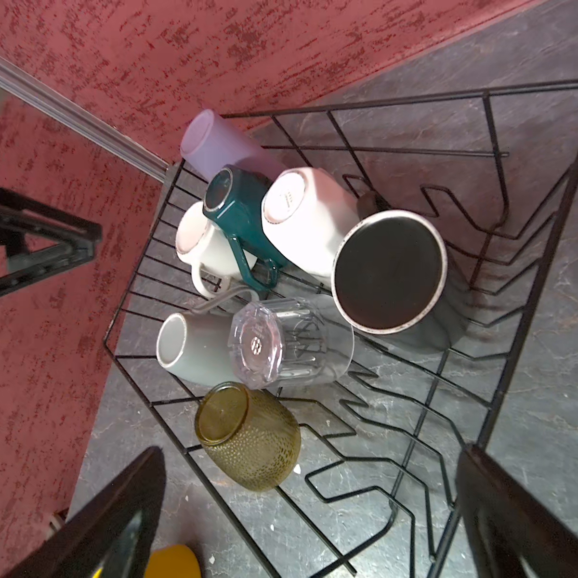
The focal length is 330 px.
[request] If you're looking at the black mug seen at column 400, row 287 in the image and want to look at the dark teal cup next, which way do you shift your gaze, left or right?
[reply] Left.
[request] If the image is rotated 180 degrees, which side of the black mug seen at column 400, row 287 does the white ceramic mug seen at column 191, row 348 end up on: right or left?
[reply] Right.
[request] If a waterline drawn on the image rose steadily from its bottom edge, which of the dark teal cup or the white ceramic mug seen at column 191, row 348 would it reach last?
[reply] The dark teal cup.
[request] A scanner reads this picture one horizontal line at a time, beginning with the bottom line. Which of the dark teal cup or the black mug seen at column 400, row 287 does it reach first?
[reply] The black mug.
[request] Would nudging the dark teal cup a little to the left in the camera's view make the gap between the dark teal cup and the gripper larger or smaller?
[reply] Larger.
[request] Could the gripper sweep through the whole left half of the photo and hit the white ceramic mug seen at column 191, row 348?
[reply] Yes.
